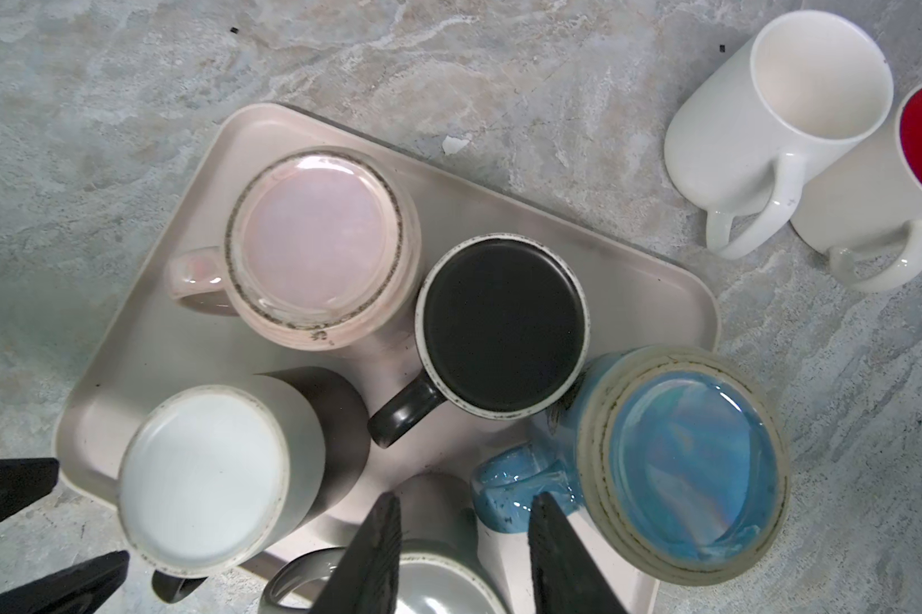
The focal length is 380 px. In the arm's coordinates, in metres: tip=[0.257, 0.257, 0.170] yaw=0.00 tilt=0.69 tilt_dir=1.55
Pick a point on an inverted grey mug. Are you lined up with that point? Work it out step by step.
Inverted grey mug: at (433, 601)
Spot straight below the gripper: (455, 438)
Gap right in the picture: about -0.009 m
Gap up in the picture: about -0.041 m
Picture right, in the arm's axes = (cos(yaw), sin(yaw)) = (cos(0.00), sin(0.00)) = (1.000, 0.000)
Picture up, in the arm's axes = (-sin(yaw), cos(yaw)) = (0.000, 1.000)
Move = gap right * picture right + gap up * picture up = -0.009 * (1.000, 0.000) + (-0.041) * (0.000, 1.000) = (-0.009, -0.041) m
New position = tip + move = (0.257, 0.257) + (-0.009, -0.041) = (0.248, 0.216) m
Length of the move = sqrt((-0.009)^2 + (-0.041)^2) = 0.042 m
Lined up (within 0.02 m)? 0.042 >= 0.02, so no
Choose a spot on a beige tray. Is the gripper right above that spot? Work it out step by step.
Beige tray: at (669, 291)
Spot straight below the gripper: (455, 438)
Gap right in the picture: about 0.157 m
Gap up in the picture: about 0.098 m
Picture right, in the arm's axes = (cos(yaw), sin(yaw)) = (cos(0.00), sin(0.00)) = (1.000, 0.000)
Picture up, in the arm's axes = (-sin(yaw), cos(yaw)) = (0.000, 1.000)
Move = gap right * picture right + gap up * picture up = 0.157 * (1.000, 0.000) + 0.098 * (0.000, 1.000) = (0.157, 0.098) m
New position = tip + move = (0.257, 0.257) + (0.157, 0.098) = (0.414, 0.355) m
Length of the move = sqrt(0.157^2 + 0.098^2) = 0.185 m
Lined up (within 0.02 m)? 0.185 >= 0.02, so no
